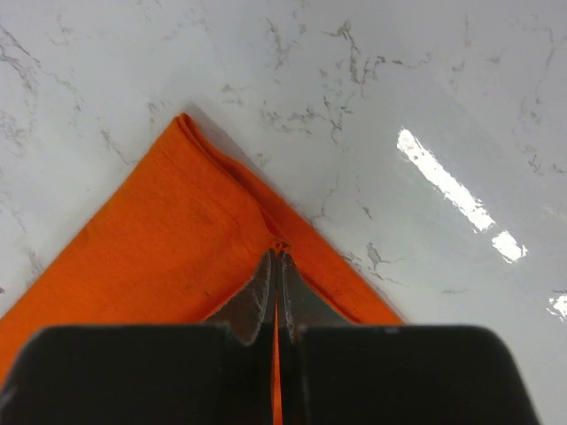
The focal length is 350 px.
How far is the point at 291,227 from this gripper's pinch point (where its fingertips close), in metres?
0.02

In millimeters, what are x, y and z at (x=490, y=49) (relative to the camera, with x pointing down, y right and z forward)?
(-62, 79, 130)

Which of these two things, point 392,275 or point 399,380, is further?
point 392,275

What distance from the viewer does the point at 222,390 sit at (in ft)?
0.12

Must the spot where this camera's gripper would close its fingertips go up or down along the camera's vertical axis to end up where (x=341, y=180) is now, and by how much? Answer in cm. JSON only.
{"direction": "up", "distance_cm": 3.6}

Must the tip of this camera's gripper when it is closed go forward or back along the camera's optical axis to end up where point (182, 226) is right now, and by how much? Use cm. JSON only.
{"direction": "forward", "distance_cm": 2.7}

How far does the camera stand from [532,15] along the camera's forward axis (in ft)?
0.41

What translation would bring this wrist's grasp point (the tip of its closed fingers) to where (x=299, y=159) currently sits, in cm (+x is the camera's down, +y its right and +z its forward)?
(-4.5, 1.0, 0.9)

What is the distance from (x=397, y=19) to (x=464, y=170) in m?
0.07

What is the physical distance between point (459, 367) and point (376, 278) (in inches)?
5.54

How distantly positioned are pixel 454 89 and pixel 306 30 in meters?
0.06

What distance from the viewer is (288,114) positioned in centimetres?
15.3

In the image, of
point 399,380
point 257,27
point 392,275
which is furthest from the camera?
point 392,275

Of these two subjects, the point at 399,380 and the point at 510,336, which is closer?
the point at 399,380

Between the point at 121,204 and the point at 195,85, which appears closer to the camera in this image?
the point at 195,85

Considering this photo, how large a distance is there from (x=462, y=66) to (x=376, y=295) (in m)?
0.11

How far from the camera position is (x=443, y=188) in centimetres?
14.8

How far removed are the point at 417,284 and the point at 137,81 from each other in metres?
0.16

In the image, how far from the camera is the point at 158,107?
165 mm

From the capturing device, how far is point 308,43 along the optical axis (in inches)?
5.61

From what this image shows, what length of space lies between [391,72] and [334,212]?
0.06 meters

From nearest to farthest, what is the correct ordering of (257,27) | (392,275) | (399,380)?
1. (399,380)
2. (257,27)
3. (392,275)

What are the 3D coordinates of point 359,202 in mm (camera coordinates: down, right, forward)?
(-5, 35, 158)

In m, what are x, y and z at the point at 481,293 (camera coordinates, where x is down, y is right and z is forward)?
(0.037, 0.092, 0.159)

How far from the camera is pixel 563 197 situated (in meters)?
0.14

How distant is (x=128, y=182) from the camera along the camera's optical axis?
17.6 cm

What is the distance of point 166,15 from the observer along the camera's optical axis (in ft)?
0.49
